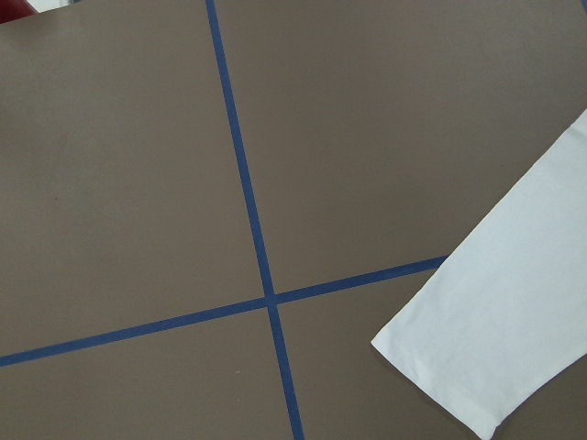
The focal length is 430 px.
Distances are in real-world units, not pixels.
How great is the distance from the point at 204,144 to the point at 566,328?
401 millimetres

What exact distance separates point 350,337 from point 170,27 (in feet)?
1.310

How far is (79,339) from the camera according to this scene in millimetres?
435

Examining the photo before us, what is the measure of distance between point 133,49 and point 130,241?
224 millimetres

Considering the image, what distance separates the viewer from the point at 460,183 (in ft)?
1.411

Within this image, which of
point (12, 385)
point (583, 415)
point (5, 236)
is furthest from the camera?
point (5, 236)

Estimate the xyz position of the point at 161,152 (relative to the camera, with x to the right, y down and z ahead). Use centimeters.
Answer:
(-14.4, -7.6, 46.5)

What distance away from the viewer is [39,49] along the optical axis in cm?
50.4

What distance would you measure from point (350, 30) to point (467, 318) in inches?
12.89

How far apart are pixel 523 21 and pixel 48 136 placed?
1.766 feet

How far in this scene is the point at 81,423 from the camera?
1.373ft

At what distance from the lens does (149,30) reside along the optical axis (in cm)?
49.5

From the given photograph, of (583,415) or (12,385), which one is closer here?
(583,415)

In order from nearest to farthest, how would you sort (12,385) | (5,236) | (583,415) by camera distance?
(583,415)
(12,385)
(5,236)

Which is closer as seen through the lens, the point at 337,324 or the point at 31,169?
the point at 337,324

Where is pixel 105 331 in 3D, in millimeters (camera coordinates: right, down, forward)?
(-192, 111, 434)

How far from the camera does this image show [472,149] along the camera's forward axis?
0.436 meters

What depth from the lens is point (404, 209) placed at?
1.412 ft

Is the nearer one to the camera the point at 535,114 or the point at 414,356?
the point at 414,356

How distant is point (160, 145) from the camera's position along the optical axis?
1.532ft

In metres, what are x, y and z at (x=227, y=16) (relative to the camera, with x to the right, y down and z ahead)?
(-0.077, -0.236, 0.490)

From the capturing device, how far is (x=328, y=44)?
18.57 inches

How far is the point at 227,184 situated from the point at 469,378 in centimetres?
30.3
